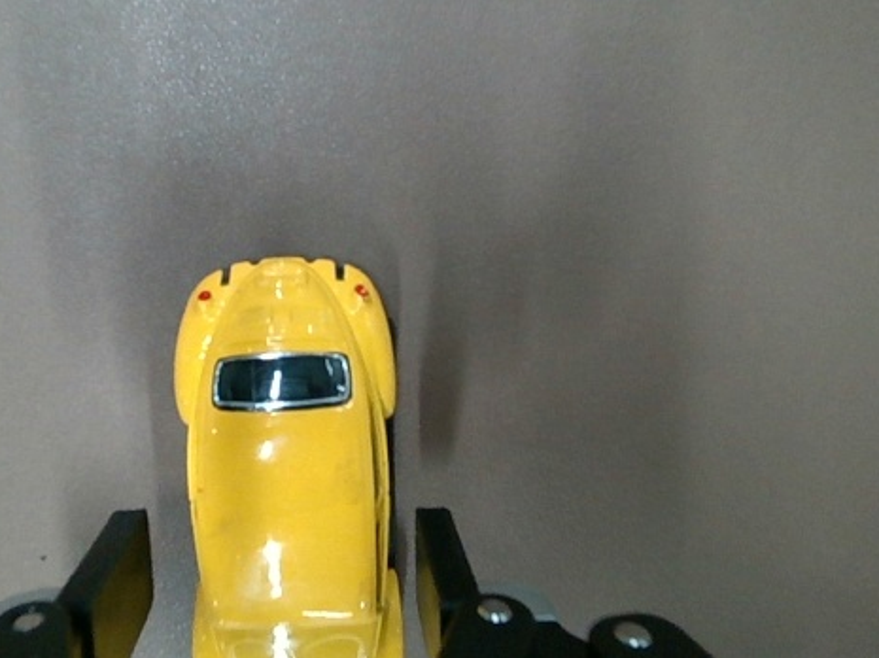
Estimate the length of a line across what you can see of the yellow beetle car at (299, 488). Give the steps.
Physical size ~ 4.1 cm
Endpoints: (190, 491), (390, 486)
Size in the image = sqrt((390 - 190)**2 + (491 - 486)**2) = 200 px
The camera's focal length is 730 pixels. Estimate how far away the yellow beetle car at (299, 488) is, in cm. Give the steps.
Depth = focal length * physical size / size in the image = 730 * 4.1 / 200 = 15.0 cm
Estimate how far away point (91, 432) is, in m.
0.177
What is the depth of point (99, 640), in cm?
12.3
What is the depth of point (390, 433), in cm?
17.9
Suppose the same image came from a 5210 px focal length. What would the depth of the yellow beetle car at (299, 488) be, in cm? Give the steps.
Depth = focal length * physical size / size in the image = 5210 * 4.1 / 200 = 106.8 cm
